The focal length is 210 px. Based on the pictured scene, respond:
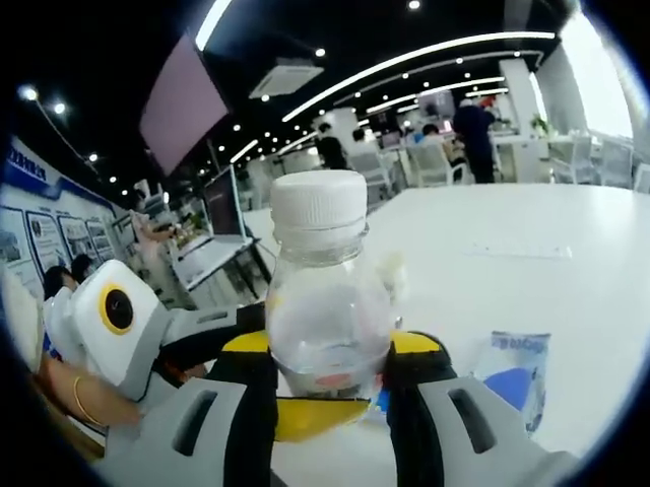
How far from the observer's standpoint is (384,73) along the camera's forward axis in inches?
148.79

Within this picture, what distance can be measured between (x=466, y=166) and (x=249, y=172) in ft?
15.080

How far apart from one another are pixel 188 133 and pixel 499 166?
3.071 metres

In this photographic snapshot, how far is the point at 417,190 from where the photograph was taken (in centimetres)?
106.1

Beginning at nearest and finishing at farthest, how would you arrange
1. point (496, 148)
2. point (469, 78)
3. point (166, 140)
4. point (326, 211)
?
point (326, 211) < point (166, 140) < point (496, 148) < point (469, 78)

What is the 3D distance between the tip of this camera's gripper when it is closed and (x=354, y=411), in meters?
0.060

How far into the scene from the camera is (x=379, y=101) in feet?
15.798

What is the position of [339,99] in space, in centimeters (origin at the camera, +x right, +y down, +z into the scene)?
(24.0, -362.4, 477.7)

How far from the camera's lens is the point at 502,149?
211.8cm

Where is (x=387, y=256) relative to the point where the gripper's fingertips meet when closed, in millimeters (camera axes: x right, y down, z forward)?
(104, -20, 296)

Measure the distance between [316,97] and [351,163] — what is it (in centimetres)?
255.4

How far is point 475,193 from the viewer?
75.4 cm

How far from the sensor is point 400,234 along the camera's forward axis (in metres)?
0.659

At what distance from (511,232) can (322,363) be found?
60.5 centimetres

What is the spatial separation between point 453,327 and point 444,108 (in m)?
3.319

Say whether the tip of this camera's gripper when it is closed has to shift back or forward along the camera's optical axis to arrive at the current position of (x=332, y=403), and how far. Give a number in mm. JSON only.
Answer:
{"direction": "back", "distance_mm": 54}

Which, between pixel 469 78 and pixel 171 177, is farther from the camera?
pixel 469 78

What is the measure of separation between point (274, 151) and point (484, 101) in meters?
5.777

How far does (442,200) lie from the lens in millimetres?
804

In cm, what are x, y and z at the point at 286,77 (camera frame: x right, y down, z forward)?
(-64.3, -238.5, 248.2)

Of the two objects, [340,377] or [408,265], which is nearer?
[340,377]

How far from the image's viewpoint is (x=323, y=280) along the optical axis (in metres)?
0.069

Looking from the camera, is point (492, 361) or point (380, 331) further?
point (492, 361)

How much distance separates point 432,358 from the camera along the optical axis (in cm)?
7.1

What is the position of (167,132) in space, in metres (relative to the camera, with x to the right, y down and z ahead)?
(-0.610, -0.398, 0.557)

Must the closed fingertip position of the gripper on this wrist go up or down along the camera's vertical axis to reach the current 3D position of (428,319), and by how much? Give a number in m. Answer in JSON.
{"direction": "down", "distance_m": 0.084}

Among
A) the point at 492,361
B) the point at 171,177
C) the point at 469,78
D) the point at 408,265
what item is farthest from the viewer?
the point at 469,78
